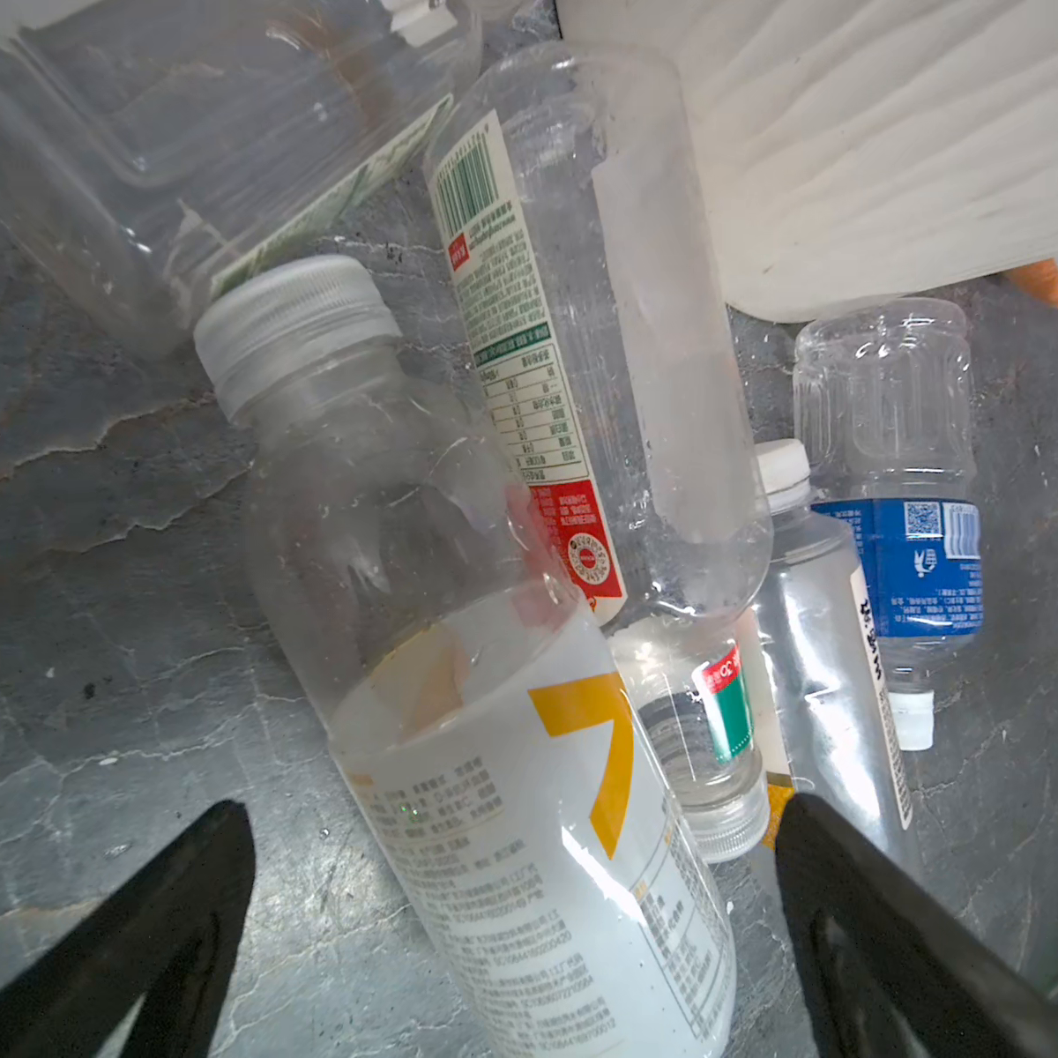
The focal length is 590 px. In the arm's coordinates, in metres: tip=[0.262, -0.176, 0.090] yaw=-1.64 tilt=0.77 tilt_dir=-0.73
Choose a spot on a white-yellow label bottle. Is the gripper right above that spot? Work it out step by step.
White-yellow label bottle: pixel (498, 733)
Spot straight below the gripper: (461, 805)
Gap right in the picture ≈ 0.006 m
Gap up in the picture ≈ 0.012 m
Picture right, in the arm's axes = (cos(yaw), sin(yaw)) = (cos(-1.64), sin(-1.64)) = (-0.069, -0.998)
Picture up, in the arm's axes = (-sin(yaw), cos(yaw)) = (0.998, -0.069)
Move = gap right × picture right + gap up × picture up = 0.006 × (-0.069, -0.998) + 0.012 × (0.998, -0.069) = (0.012, -0.007) m
New position = tip + move = (0.262, -0.176) + (0.012, -0.007) = (0.274, -0.183) m
Distance to move = √(0.012² + (-0.007)²) = 0.014 m
Lined up (within 0.02 m)? 0.014 < 0.02, so yes
